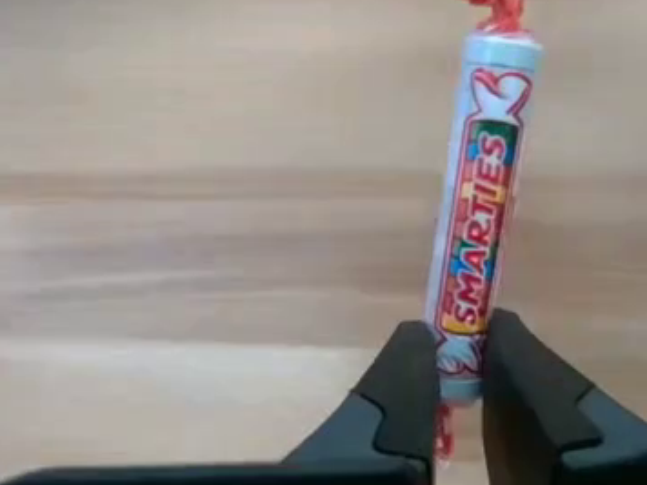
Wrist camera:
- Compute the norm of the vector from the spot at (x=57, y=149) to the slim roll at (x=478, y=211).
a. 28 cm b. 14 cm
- b. 14 cm
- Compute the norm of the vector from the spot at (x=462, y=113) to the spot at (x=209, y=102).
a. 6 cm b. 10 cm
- b. 10 cm
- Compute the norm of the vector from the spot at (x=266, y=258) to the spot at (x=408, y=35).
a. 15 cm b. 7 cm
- b. 7 cm
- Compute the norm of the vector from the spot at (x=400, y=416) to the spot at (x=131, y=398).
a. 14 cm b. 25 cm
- a. 14 cm
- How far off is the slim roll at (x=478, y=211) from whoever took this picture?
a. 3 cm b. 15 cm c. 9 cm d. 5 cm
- c. 9 cm
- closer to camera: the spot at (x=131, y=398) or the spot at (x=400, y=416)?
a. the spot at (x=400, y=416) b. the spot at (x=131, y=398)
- a. the spot at (x=400, y=416)
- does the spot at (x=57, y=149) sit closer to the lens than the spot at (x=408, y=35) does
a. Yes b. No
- b. No
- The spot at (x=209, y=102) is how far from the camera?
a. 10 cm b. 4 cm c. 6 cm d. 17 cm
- d. 17 cm
